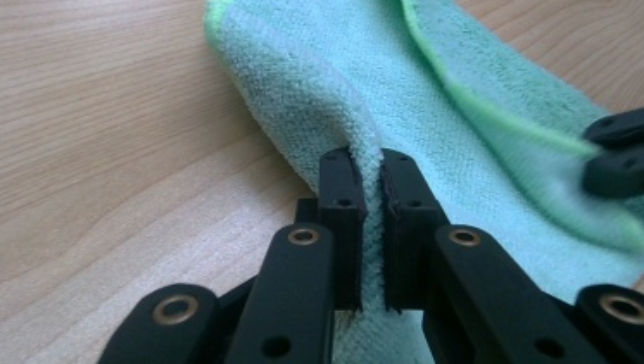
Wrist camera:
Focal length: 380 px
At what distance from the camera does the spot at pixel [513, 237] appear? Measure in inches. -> 5.4 inches.
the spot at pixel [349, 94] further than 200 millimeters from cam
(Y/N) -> N.
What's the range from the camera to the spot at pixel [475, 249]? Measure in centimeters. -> 7.1 centimeters.
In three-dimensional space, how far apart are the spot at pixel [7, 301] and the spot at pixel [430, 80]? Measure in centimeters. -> 16.9 centimeters.
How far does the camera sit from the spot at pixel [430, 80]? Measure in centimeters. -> 17.1 centimeters.
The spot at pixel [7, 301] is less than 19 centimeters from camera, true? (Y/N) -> Y.
